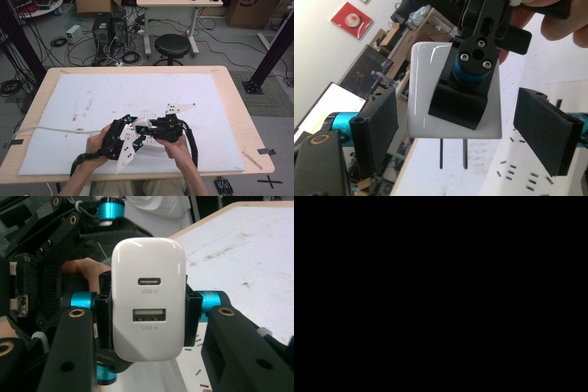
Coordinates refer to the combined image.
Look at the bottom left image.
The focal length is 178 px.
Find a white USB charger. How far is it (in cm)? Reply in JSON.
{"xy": [149, 302], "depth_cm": 8.7}
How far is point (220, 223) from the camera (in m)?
0.487
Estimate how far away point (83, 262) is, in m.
0.166
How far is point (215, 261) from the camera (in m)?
0.357
